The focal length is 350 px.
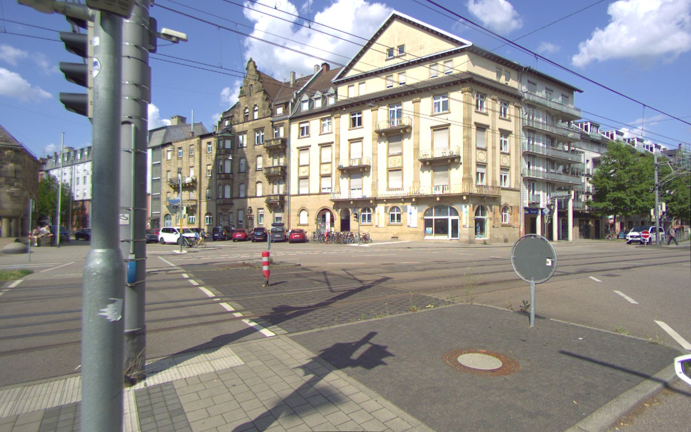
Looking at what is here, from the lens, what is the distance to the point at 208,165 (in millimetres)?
55871

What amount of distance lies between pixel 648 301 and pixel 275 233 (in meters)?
35.4

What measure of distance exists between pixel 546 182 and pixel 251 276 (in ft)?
141

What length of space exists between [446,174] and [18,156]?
114 feet

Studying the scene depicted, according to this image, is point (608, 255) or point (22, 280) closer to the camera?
point (22, 280)

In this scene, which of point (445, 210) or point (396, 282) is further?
point (445, 210)

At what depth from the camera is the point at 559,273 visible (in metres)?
10.9

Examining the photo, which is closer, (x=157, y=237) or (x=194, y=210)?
(x=157, y=237)

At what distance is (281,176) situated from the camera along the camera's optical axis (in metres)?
46.9

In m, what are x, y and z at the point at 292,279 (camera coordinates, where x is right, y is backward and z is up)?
(-1.47, -9.42, -1.56)

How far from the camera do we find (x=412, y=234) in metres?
37.3

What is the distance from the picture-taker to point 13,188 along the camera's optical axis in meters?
24.6

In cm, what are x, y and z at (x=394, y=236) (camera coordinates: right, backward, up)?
(505, -3854, -186)

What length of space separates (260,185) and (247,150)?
5718 millimetres

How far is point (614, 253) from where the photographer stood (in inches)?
734

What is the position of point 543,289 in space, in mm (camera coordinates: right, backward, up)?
(4572, -8296, -1590)

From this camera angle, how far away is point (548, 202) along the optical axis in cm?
4345

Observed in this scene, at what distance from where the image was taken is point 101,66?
1.57 m

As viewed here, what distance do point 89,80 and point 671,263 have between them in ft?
60.6

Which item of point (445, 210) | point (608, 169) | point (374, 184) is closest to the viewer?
point (445, 210)

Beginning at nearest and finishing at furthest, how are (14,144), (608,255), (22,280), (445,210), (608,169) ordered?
1. (22,280)
2. (608,255)
3. (14,144)
4. (445,210)
5. (608,169)

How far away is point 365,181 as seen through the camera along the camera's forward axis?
4053 cm

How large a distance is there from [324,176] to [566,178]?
3052 cm
